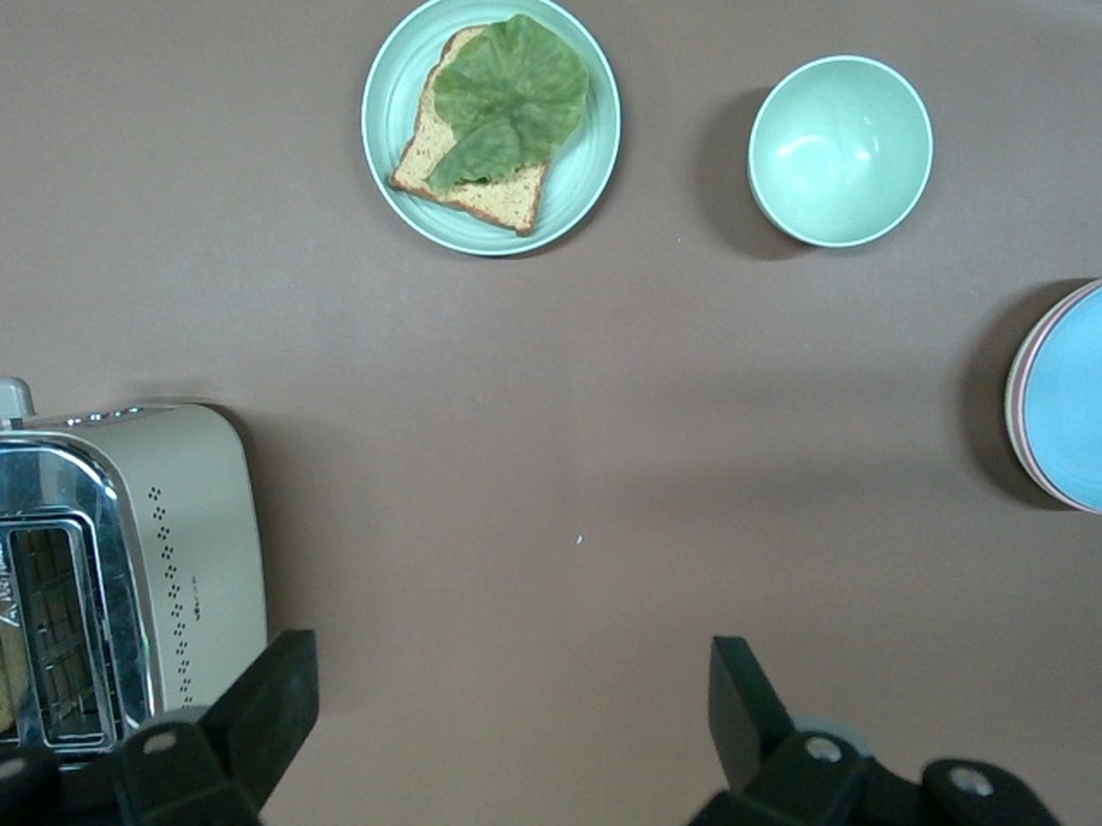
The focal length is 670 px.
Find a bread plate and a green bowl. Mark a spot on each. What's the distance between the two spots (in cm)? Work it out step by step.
Bread plate: pixel (582, 164), depth: about 52.5 cm
Green bowl: pixel (839, 136), depth: about 51.8 cm
Gap in the image plane: about 20.1 cm
Depth gap = 52.5 - 51.8 = 0.7 cm
Total distance = sqrt(gap in the image plane^2 + depth gap^2) = sqrt(20.1^2 + 0.7^2) = 20.1 cm
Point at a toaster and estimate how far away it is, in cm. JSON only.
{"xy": [131, 577], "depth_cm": 39.9}
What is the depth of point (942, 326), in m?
0.549
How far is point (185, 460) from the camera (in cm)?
46.5
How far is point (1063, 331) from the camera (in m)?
0.520
